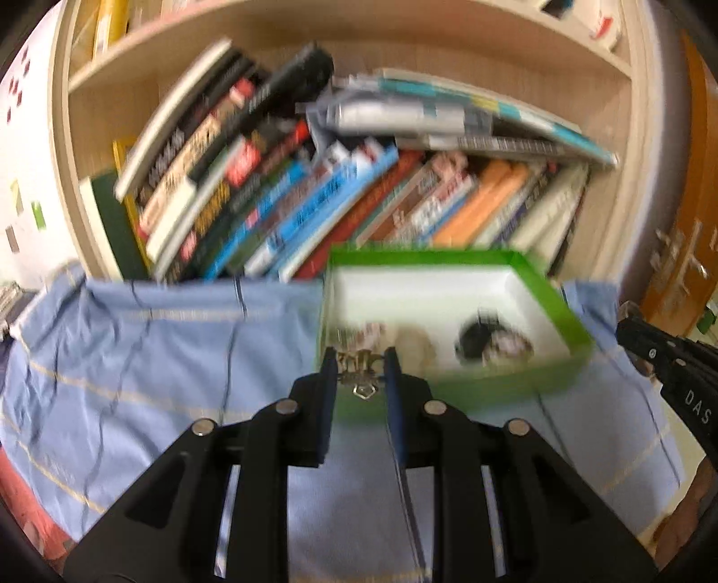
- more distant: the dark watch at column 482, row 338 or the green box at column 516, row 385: the dark watch
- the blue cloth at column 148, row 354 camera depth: 28.0 cm
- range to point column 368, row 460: 20.0 cm
